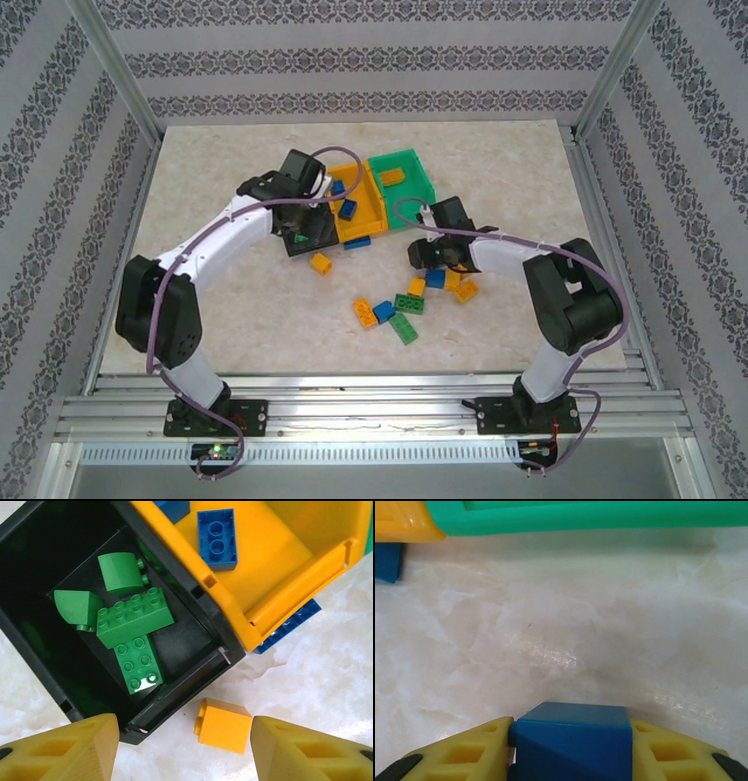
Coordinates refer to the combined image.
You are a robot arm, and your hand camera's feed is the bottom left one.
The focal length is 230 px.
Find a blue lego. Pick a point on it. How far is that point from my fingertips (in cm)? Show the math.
Where the fingertips would meet: pixel (184, 726), depth ≈ 9.4 cm
Blue lego: pixel (217, 537), depth ≈ 19.6 cm
Forward = object depth - fingertip depth = 19.6 - 9.4 = 10.2 cm
Right of the fingertips ≈ 2.9 cm
Down from the fingertips ≈ -12.5 cm
Distance = √(forward² + right² + down²) = √(10.2² + 2.9² + (-12.5)²) = 16.4 cm
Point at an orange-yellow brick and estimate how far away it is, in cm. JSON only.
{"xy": [224, 724], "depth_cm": 18.7}
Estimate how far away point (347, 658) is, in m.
0.211
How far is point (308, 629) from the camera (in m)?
0.214
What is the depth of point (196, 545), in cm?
21.9
